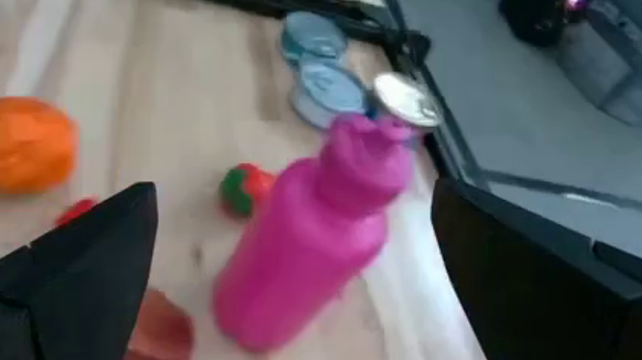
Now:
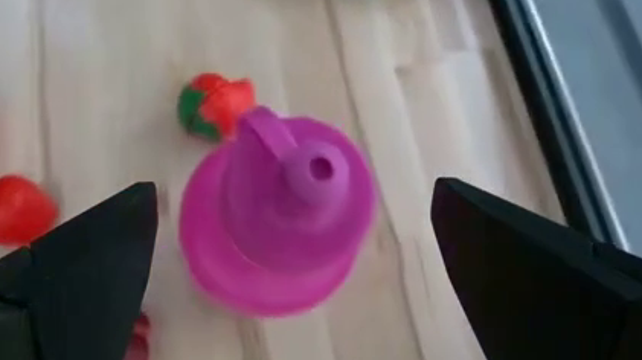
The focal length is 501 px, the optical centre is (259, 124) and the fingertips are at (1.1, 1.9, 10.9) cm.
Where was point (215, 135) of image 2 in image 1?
[249, 208]
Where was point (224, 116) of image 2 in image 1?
[260, 193]
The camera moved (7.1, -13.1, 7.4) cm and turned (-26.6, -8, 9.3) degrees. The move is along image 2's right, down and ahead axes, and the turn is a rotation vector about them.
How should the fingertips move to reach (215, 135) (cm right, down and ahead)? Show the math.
Same point in image 1: (249, 208)
Lens distortion: small
Without the rotation = (249, 208) rotated by (26.6, 8, -9.3) degrees = (316, -35)
Parallax in y = -35 - 135 = -170 px
Pixels from centre = -35 - 124 = -159 px
Depth = (focal length * move down - pixels from centre * move ahead) / parallax = (501 * (-13.1) - (-159) * 7.4) / (-170) = (-6563.1 - (-1176.6)) / (-170) = -5386.5 / (-170) = 31.7 cm
Right of the camera = (x - centre x) * depth / focal length = (215 - 259) * 31.7 / 501 = -2.8 cm
Down from the camera = (y - centre y) * depth / focal length = (135 - 124) * 31.7 / 501 = 0.7 cm
Offset = (right, down, depth) - fingertips = (-2.8, 0.7, 31.7) - (1.1, 1.9, 10.9) = (-3.9, -1.2, 20.8) cm
Between the fingers? no
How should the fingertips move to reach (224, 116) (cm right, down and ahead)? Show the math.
Same point in image 1: (260, 193)
Lens distortion: small
Without the rotation = (260, 193) rotated by (26.6, 8, -9.3) degrees = (325, -53)
Parallax in y = -53 - 116 = -169 px
Pixels from centre = -53 - 124 = -177 px
Depth = (focal length * move down - pixels from centre * move ahead) / parallax = (501 * (-13.1) - (-177) * 7.4) / (-169) = (-6563.1 - (-1309.8)) / (-169) = -5253.3 / (-169) = 31.1 cm
Right of the camera = (x - centre x) * depth / focal length = (224 - 259) * 31.1 / 501 = -2.2 cm
Down from the camera = (y - centre y) * depth / focal length = (116 - 124) * 31.1 / 501 = -0.5 cm
Offset = (right, down, depth) - fingertips = (-2.2, -0.5, 31.1) - (1.1, 1.9, 10.9) = (-3.3, -2.4, 20.2) cm
Between the fingers? no
